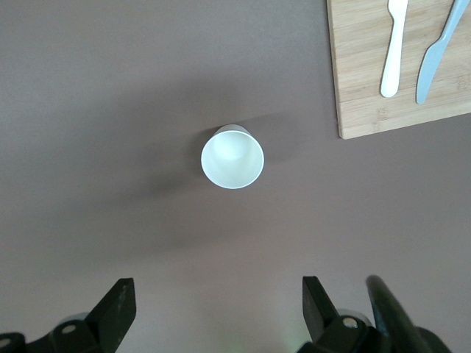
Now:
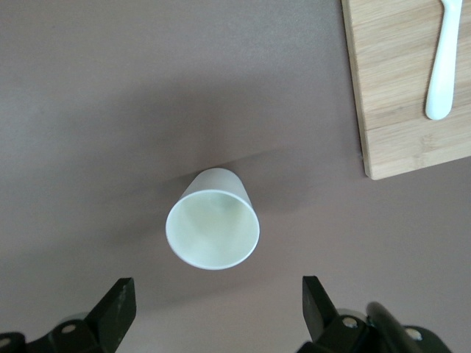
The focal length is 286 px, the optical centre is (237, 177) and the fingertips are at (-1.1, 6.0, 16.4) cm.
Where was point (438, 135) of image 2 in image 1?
[389, 109]
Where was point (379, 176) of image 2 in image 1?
[348, 136]
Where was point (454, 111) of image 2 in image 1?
[400, 92]
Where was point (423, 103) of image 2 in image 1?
[379, 85]
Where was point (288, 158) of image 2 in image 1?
[285, 120]
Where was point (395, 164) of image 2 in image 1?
[359, 128]
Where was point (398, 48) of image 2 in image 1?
[363, 45]
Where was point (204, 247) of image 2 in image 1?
[225, 172]
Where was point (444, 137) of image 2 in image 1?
[394, 111]
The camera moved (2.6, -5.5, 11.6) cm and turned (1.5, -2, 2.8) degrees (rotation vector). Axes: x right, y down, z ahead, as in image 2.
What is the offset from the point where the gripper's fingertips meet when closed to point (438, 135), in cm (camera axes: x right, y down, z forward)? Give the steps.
In image 1: (389, 109)
Lens distortion: small
Corrected for the turn = (389, 109) rotated by (-1.5, 2, -2.8) degrees = (398, 108)
Shift in x = 398 - 438 = -40 px
Pixels from centre = 398 - 237 = 161 px
Depth = (focal length · move right - pixels from centre · move ahead) / shift = (286 · 2.6 - 161 · 11.6) / (-40) = (743.6 - 1867.6) / (-40) = -1124 / (-40) = 28.1 cm
Right of the camera ≈ 20.0 cm
Down from the camera ≈ -4.2 cm
From the fingertips = (right, down, depth) - fingertips = (20.0, -4.2, 28.1) - (-1.1, 6.0, 16.4) = (21.1, -10.2, 11.7) cm
Between the fingers? no
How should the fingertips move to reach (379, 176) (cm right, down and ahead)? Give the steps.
In image 1: (348, 136)
Lens distortion: small
Corrected for the turn = (348, 136) rotated by (-1.5, 2, -2.8) degrees = (357, 137)
Shift in y = 137 - 176 = -39 px
Pixels from centre = 137 - 177 = -40 px
Depth = (focal length · move down - pixels from centre · move ahead) / shift = (286 · (-5.5) - (-40) · 11.6) / (-39) = (-1573 - (-464)) / (-39) = -1109 / (-39) = 28.4 cm
Right of the camera ≈ 14.2 cm
Down from the camera ≈ -0.2 cm
From the fingertips = (right, down, depth) - fingertips = (14.2, -0.2, 28.4) - (-1.1, 6.0, 16.4) = (15.3, -6.2, 12.0) cm
Between the fingers? no
